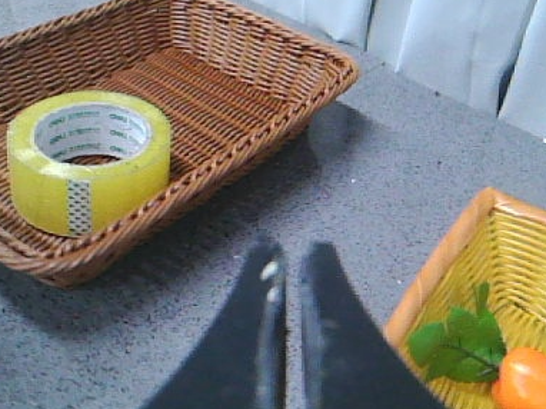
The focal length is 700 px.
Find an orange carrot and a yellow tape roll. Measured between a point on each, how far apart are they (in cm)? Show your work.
Orange carrot: pixel (538, 391), depth ≈ 37.5 cm
Yellow tape roll: pixel (65, 198), depth ≈ 44.3 cm
Offset in the image plane ≈ 28.9 cm
Depth offset = 44.3 - 37.5 = 6.8 cm
Straight-line distance = √(offset in the image plane² + depth offset²) = √(28.9² + 6.8²) = 29.7 cm
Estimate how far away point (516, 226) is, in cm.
46.5
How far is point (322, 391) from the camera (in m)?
0.073
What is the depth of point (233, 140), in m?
0.581
